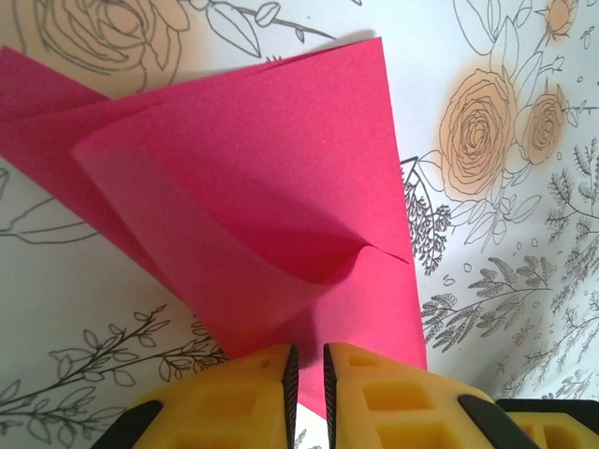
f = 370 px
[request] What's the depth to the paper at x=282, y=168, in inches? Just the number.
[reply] 3.1
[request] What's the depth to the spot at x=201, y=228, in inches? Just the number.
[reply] 2.8
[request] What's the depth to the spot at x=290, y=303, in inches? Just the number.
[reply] 3.4
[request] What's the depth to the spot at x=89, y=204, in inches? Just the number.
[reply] 2.4
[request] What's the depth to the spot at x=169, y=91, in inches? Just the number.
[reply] 2.5
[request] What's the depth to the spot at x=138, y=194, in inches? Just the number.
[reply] 2.5
